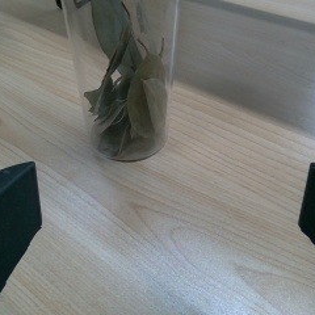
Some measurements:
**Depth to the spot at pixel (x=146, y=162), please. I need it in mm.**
210mm.

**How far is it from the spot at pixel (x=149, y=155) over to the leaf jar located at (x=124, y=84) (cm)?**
6.3cm.

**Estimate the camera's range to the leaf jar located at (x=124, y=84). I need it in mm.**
166mm.

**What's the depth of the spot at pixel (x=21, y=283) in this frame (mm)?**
150mm.

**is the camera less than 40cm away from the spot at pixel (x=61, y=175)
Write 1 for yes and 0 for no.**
1

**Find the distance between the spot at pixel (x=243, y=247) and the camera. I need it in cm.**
17.0cm.

